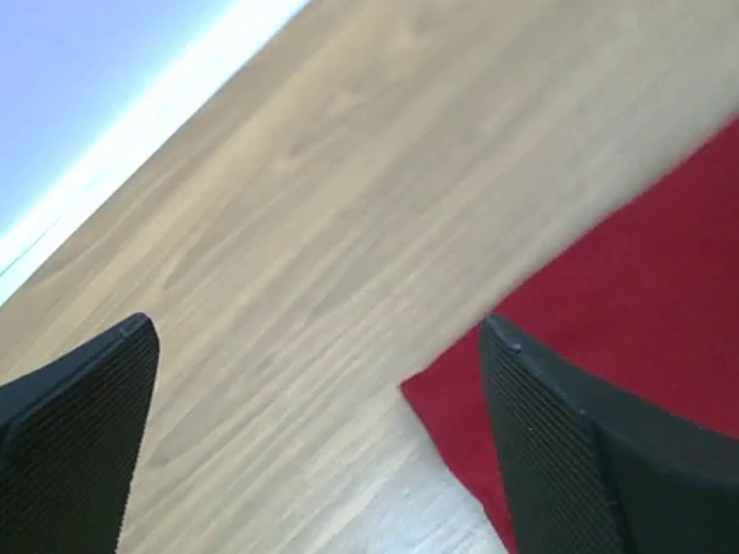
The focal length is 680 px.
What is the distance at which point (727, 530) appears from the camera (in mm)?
56

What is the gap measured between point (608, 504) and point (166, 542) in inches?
12.11

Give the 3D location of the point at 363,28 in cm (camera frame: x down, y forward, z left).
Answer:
(-13.4, 35.7, 0.3)

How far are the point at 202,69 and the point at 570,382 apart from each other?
335 mm

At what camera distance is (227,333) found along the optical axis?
0.349 m

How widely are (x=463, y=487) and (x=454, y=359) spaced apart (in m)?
0.056

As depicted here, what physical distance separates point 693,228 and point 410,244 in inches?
4.86

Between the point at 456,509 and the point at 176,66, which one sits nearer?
the point at 456,509

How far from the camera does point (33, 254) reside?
0.396m

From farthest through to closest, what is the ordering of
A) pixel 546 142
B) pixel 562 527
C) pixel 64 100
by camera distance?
pixel 64 100, pixel 546 142, pixel 562 527

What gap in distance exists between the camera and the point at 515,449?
12.3 centimetres

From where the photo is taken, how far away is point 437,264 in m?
0.324

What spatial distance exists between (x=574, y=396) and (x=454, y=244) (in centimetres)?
22.7

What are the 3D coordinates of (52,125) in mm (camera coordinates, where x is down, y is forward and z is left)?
(-85, 365, 177)

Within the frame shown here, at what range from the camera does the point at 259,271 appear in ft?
1.148

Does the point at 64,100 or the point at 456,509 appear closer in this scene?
the point at 456,509

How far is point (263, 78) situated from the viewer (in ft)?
1.215

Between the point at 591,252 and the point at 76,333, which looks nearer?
the point at 591,252

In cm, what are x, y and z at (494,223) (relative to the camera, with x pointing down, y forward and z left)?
(-2.5, 31.9, -5.9)

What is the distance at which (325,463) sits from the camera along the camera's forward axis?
323 mm

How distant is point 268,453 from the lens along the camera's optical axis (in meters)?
0.332

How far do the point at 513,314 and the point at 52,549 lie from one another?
9.15 inches

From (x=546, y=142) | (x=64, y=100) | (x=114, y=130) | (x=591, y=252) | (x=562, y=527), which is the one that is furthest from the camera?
(x=114, y=130)
